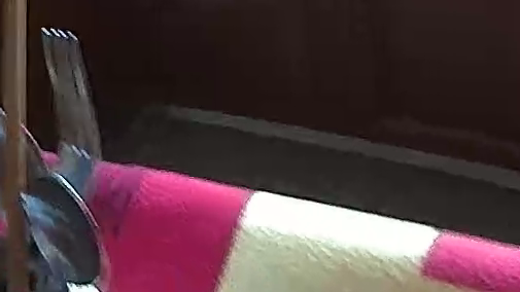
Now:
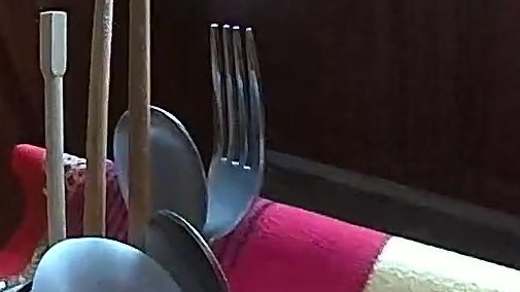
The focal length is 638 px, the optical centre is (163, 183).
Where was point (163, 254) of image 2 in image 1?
moved
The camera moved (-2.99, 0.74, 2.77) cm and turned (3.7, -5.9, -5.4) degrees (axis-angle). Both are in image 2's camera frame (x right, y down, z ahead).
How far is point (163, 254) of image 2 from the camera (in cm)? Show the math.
In image 1: it moved, so can't triangulate
Estimated depth ≈ 17.6 cm
